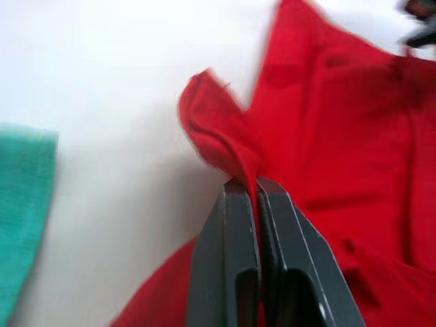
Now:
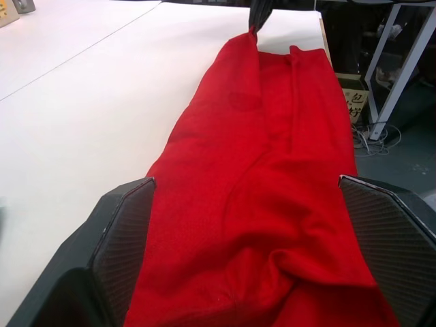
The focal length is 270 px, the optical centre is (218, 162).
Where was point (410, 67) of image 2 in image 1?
out of view
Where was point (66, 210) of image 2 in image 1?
[121, 179]
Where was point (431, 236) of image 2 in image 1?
on the gripper
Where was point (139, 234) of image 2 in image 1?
on the gripper
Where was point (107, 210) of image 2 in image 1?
on the gripper
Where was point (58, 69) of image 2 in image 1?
out of view
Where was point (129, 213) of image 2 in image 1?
on the gripper
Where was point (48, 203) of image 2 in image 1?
[100, 161]
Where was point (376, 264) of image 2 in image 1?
on the gripper
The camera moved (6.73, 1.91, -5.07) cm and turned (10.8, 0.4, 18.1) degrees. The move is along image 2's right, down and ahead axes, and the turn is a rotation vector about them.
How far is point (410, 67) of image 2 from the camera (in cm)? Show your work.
Same point in image 1: out of view, so can't triangulate
Estimated depth: about 100.1 cm
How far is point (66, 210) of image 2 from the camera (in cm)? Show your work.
Same point in image 1: (121, 179)
Lens distortion: small
With the camera's turn undone = (121, 179) rotated by (-10.8, -0.4, -18.1) degrees = (134, 262)
Shift in x = 134 - 66 = 68 px
Pixels from centre = 134 - 218 = -84 px
Depth = (focal length * move right - pixels from centre * move ahead) / shift = (270 * 6.73 - (-84) * (-5.07)) / 68 = (1817.1 - 425.88) / 68 = 1391.22 / 68 = 20.5 cm
